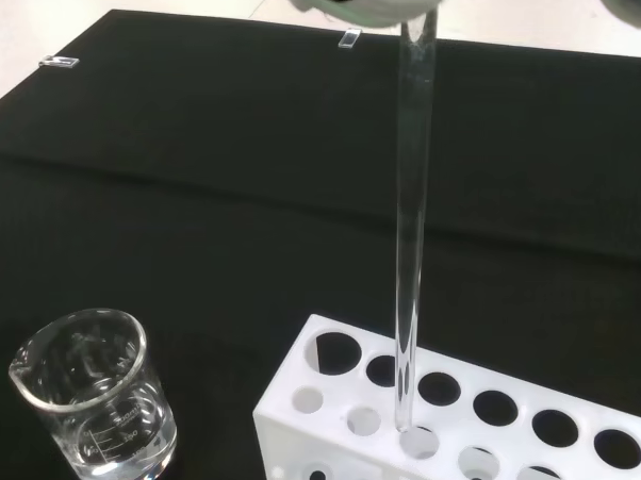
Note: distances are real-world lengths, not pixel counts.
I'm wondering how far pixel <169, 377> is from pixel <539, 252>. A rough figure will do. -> 30 cm
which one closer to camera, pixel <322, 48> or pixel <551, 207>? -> pixel <551, 207>
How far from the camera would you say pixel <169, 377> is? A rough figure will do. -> 45 cm
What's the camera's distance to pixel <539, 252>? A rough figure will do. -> 52 cm
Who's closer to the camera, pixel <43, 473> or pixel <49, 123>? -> pixel <43, 473>
